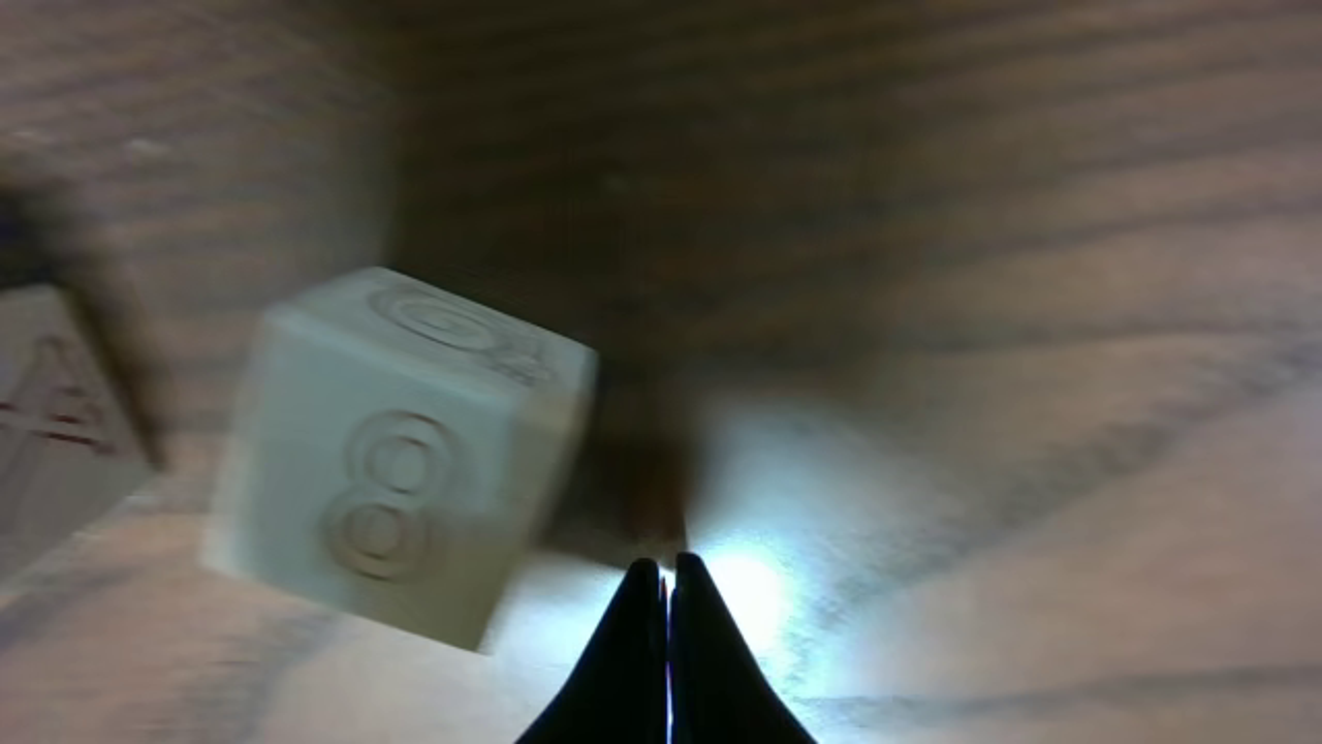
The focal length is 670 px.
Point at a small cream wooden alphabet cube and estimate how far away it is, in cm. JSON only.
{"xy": [416, 401], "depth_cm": 6.3}
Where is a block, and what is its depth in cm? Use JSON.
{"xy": [75, 466], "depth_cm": 8.2}
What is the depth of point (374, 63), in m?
0.082
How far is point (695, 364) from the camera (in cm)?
9.4
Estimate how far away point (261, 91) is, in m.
0.082
